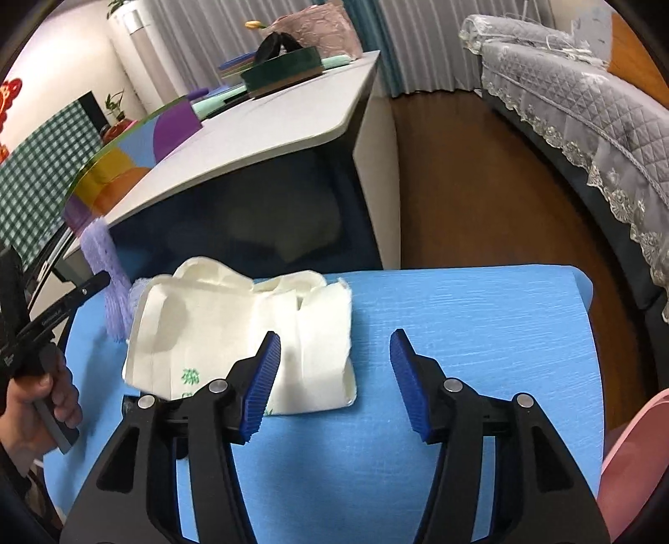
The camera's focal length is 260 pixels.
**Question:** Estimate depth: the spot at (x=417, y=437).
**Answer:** That's 100 millimetres.

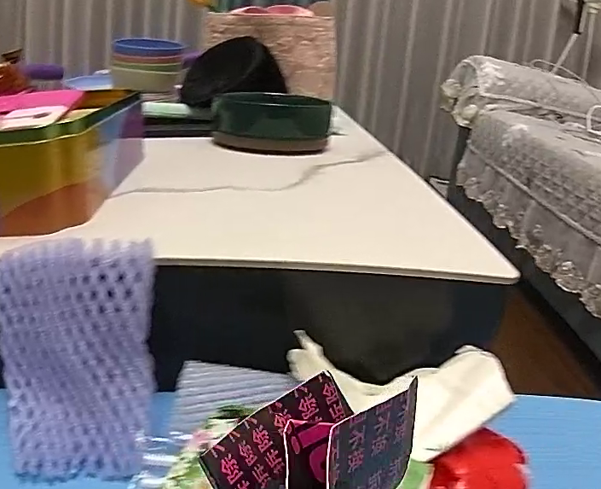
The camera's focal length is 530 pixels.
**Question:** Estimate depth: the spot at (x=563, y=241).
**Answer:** That's 1058 millimetres.

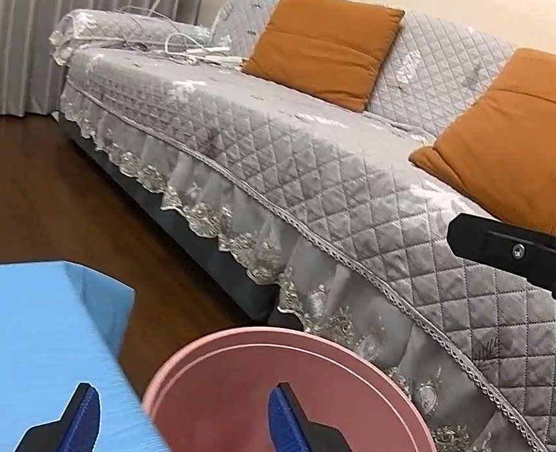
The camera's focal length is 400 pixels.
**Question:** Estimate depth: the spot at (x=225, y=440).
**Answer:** That's 371 millimetres.

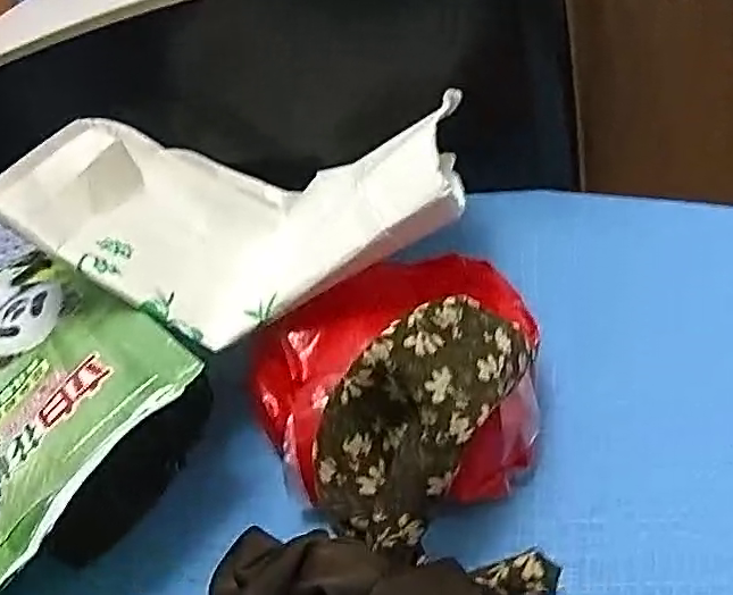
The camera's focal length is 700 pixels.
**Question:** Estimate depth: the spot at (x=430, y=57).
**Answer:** That's 208 millimetres.

